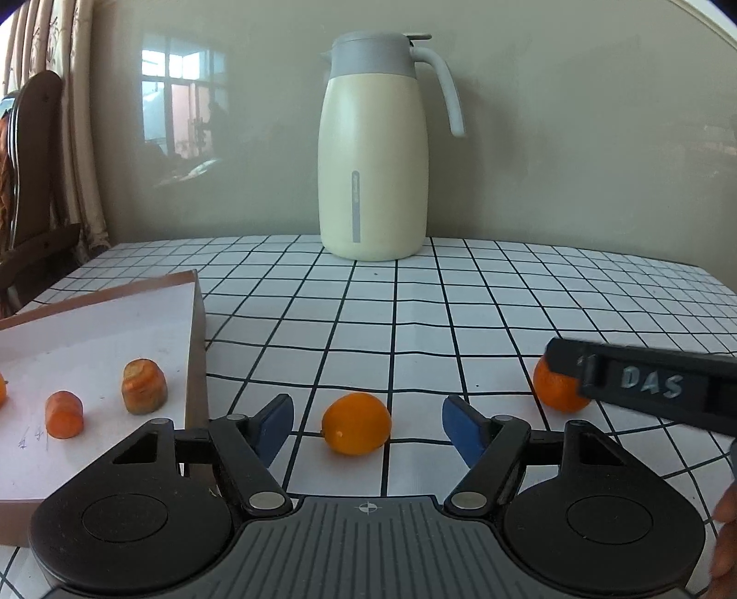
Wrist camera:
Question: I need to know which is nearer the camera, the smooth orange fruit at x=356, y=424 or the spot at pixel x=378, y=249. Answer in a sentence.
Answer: It's the smooth orange fruit at x=356, y=424.

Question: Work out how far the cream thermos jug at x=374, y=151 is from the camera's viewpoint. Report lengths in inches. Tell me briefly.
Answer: Maybe 12.9 inches.

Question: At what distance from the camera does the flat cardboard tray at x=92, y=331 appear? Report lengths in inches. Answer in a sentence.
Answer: It's 9.2 inches away.

